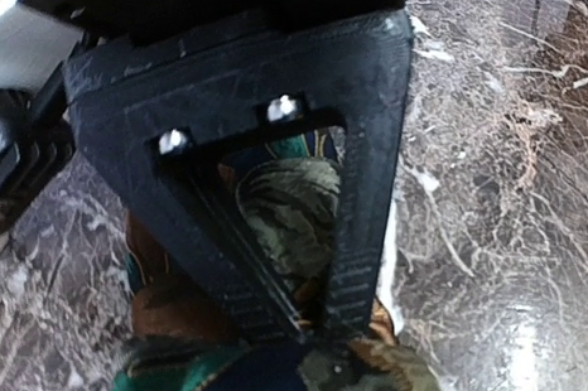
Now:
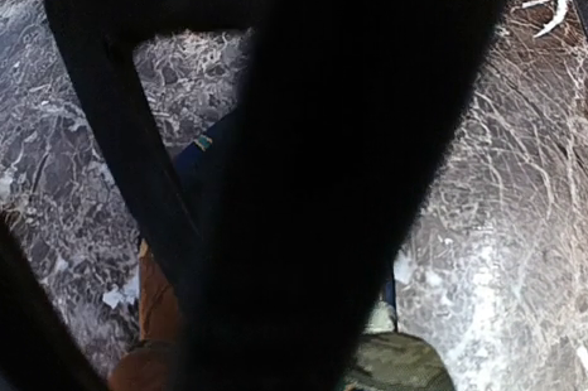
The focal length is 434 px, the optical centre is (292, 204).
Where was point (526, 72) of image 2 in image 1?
[583, 164]
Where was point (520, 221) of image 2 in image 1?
[581, 341]
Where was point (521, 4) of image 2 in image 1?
[572, 84]
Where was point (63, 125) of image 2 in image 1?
[82, 221]
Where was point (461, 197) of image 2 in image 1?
[518, 318]
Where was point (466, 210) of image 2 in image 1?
[523, 332]
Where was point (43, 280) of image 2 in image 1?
out of view
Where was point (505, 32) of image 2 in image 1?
[558, 118]
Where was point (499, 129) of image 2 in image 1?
[557, 234]
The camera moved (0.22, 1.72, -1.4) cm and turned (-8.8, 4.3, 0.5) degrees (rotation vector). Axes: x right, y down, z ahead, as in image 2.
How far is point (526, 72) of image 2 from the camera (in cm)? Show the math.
Match in image 1: (583, 164)
Lens distortion: too large to triangulate
Depth by eye ~ 15.7 cm
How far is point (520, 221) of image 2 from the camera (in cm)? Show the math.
Match in image 1: (581, 341)
Lens distortion: too large to triangulate
Depth by eye ~ 12.8 cm
